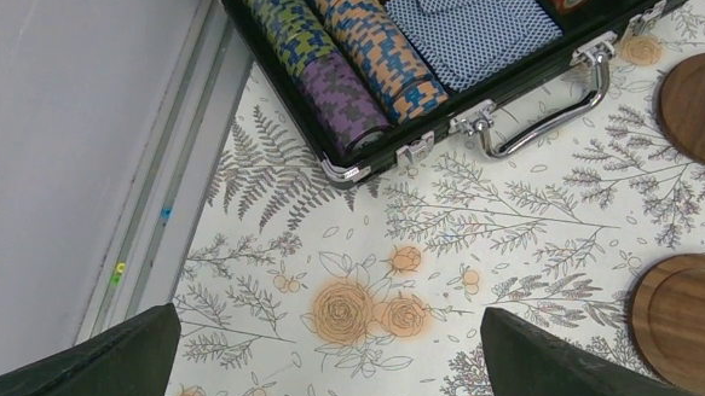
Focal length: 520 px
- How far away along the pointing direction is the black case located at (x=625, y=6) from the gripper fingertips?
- 10.4in
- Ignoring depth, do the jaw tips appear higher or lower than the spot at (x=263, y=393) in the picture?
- higher
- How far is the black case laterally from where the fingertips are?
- 7.7in to the right
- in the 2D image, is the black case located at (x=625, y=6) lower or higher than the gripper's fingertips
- higher
